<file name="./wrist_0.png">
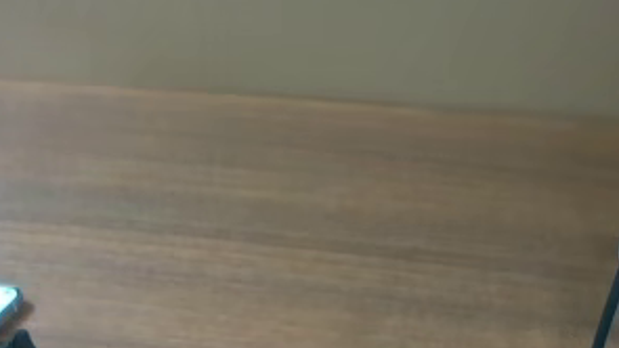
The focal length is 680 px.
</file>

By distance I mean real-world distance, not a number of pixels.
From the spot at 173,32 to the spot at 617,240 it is 43.0 cm.
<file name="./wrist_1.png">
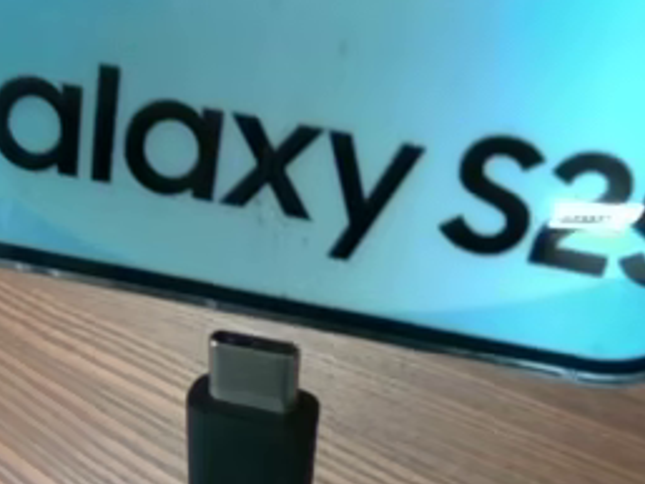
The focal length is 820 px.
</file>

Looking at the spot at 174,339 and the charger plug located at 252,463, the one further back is the spot at 174,339.
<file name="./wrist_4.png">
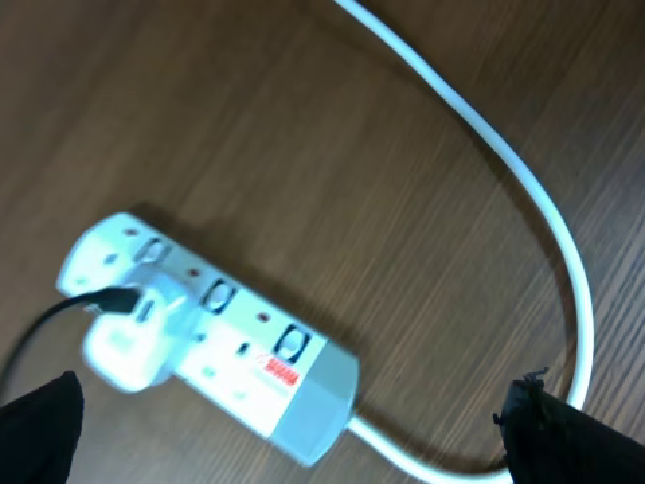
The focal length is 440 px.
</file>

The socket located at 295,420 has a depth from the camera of 24.6 cm.
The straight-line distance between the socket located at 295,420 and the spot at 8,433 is 19.6 cm.
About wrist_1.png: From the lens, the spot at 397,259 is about 6.3 cm away.
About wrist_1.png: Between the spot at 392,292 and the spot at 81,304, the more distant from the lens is the spot at 81,304.
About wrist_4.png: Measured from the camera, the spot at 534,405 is 8.6 cm away.
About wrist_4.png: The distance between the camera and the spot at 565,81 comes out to 28.0 cm.
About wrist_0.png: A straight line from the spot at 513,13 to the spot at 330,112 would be 18.5 cm long.
